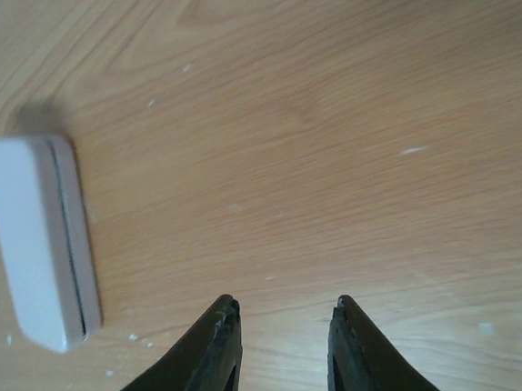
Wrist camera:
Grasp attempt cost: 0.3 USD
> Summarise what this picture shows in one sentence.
Two black gripper fingers reach in from the bottom over a wood-grain surface with scattered pale marks, and a white rounded box-like object sits at the left edge.
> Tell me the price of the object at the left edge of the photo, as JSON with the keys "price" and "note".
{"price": null, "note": "The photo can't show what it cost."}
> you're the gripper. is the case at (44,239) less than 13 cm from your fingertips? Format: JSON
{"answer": false}
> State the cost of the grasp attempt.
0.3 USD
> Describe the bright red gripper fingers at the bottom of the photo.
The gripper fingers at the bottom are black, not red.
